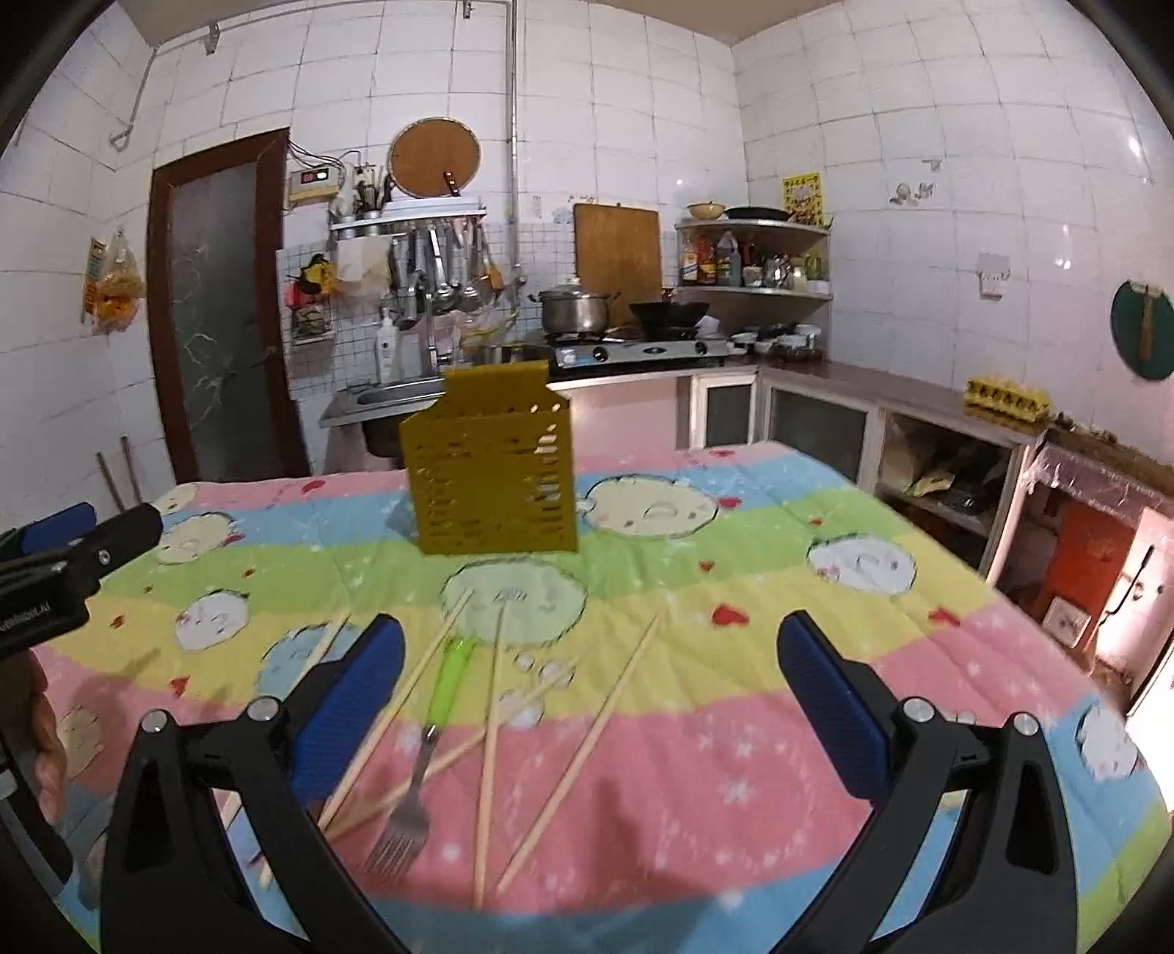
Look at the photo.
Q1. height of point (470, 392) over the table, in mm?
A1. About 130 mm

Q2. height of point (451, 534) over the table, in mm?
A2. About 15 mm

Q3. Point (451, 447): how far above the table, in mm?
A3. About 98 mm

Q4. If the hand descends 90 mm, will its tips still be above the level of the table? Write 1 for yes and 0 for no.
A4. 1

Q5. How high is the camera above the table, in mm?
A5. About 211 mm

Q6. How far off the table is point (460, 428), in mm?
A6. About 113 mm

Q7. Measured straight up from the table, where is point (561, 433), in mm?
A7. About 102 mm

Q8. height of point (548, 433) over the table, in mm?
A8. About 102 mm

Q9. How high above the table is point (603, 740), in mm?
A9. About 0 mm

